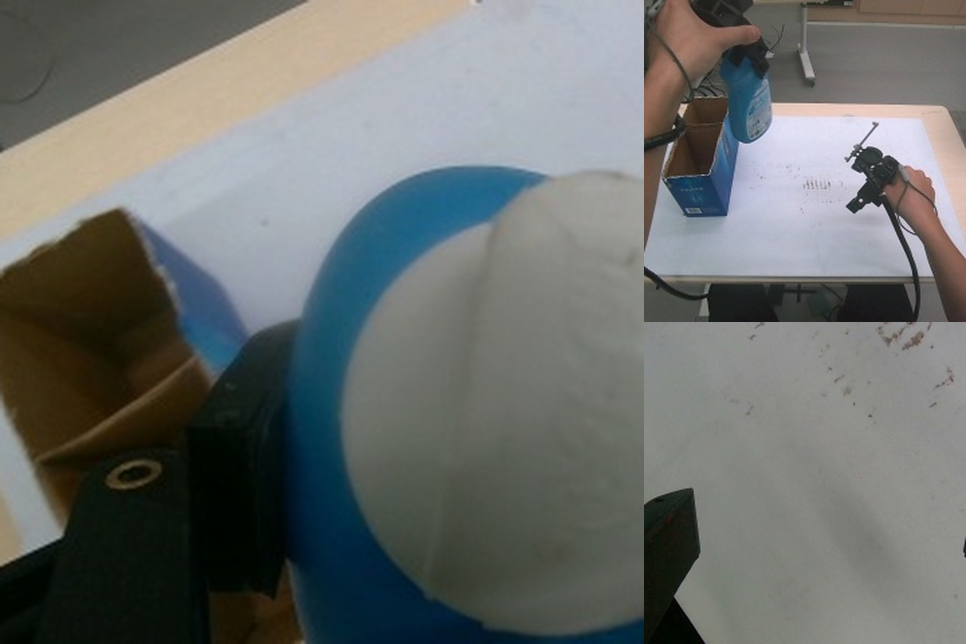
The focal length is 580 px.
1. how far apart the white cap at pixel column 543, row 403 and the spot at pixel column 170, row 358
Round it.
45 cm.
2. Guess how far the white cap at pixel column 543, row 403 is from the lens. Round it.
5 cm.
3. which is deeper the spot at pixel column 122, row 87 or the spot at pixel column 170, row 358
The spot at pixel column 122, row 87.
4. How much more distant than the spot at pixel column 6, row 355 is the spot at pixel column 164, row 192? Round it.
17 cm.
5. Estimate the distance from the camera to the spot at pixel column 65, row 30. Round it.
142 cm.
6. Estimate how far from the lens the spot at pixel column 22, row 122 is. Round it.
141 cm.
7. Tell me the distance between the camera and the spot at pixel column 202, row 433. Round it.
7 cm.
8. The spot at pixel column 122, row 87 to the spot at pixel column 22, row 122, how far? Round it.
23 cm.
